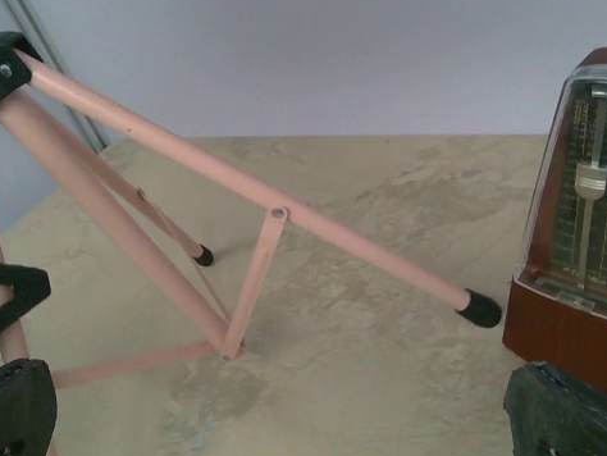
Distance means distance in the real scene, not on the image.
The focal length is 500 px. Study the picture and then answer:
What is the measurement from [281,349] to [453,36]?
36.5 cm

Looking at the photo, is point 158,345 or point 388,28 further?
point 388,28

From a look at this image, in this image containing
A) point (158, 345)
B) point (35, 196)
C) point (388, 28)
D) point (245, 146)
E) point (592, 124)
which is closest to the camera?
point (592, 124)

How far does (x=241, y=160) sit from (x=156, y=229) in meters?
0.16

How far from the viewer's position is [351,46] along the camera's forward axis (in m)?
0.58

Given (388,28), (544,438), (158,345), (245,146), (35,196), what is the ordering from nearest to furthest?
(544,438)
(158,345)
(388,28)
(245,146)
(35,196)

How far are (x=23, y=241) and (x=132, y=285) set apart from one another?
0.27 meters

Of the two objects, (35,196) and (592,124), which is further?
(35,196)

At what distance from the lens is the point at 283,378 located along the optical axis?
40.2cm

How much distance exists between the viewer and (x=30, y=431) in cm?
8.6

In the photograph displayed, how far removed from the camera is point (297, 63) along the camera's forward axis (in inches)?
24.91

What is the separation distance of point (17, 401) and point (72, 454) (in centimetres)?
38.1

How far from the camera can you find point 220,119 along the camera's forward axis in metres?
0.76

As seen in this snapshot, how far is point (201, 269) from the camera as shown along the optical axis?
1.745 feet

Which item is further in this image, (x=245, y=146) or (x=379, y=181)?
(x=245, y=146)

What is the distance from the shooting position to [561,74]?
0.51 m

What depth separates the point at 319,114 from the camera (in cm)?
67.4

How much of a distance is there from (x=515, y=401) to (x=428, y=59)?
0.52m

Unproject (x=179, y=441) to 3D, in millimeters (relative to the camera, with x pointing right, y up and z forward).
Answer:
(-95, -163, 383)

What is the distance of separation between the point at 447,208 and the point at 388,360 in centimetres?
18.4

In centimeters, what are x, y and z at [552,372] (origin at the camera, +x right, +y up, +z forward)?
(4.2, -2.4, 8.6)

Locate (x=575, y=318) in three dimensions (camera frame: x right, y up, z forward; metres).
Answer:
(0.162, -0.054, 0.307)

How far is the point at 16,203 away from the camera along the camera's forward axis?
801 mm
